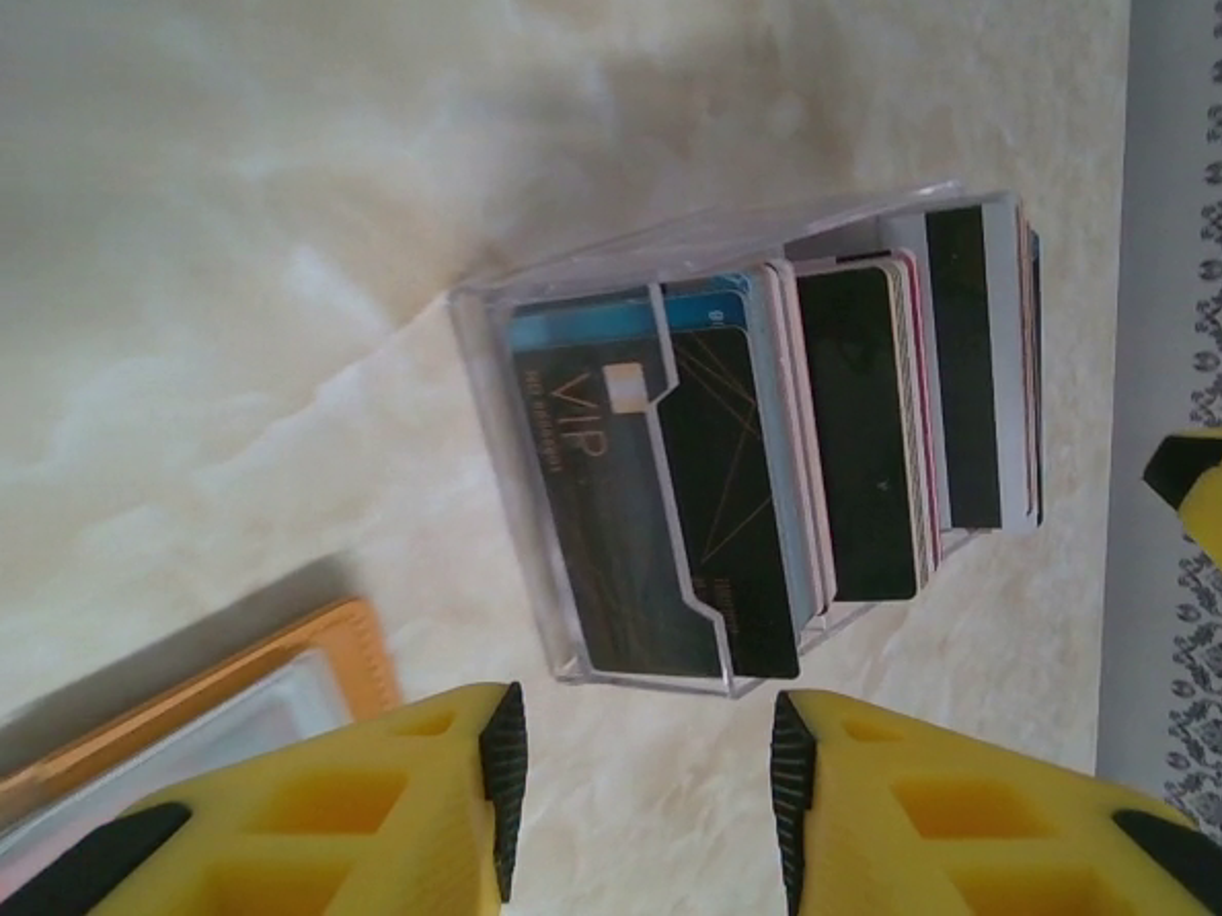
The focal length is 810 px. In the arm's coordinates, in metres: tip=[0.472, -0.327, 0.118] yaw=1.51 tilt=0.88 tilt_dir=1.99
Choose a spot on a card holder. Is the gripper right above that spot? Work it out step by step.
Card holder: pixel (647, 485)
Where the gripper would land: (294, 569)
Gap right in the picture ~ 0.062 m
Gap up in the picture ~ 0.014 m
Picture right, in the arm's axes = (cos(yaw), sin(yaw)) = (cos(1.51), sin(1.51)) = (0.061, 0.998)
Picture up, in the arm's axes = (-sin(yaw), cos(yaw)) = (-0.998, 0.061)
Move = gap right * picture right + gap up * picture up = 0.062 * (0.061, 0.998) + 0.014 * (-0.998, 0.061) = (-0.010, 0.063) m
Goal = tip + move = (0.472, -0.327) + (-0.010, 0.063) = (0.462, -0.264) m
Distance to move = sqrt((-0.010)**2 + 0.063**2) = 0.064 m
Lined up (within 0.02 m)? 0.064 >= 0.02, so no
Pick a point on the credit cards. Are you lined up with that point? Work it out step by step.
Credit cards: pixel (791, 475)
Where the gripper would land: (294, 569)
Gap right in the picture ~ 0.083 m
Gap up in the picture ~ 0.017 m
Picture right, in the arm's axes = (cos(yaw), sin(yaw)) = (cos(1.51), sin(1.51)) = (0.061, 0.998)
Picture up, in the arm's axes = (-sin(yaw), cos(yaw)) = (-0.998, 0.061)
Move = gap right * picture right + gap up * picture up = 0.083 * (0.061, 0.998) + 0.017 * (-0.998, 0.061) = (-0.012, 0.084) m
Goal = tip + move = (0.472, -0.327) + (-0.012, 0.084) = (0.460, -0.243) m
Distance to move = sqrt((-0.012)**2 + 0.084**2) = 0.085 m
Lined up (within 0.02 m)? 0.085 >= 0.02, so no
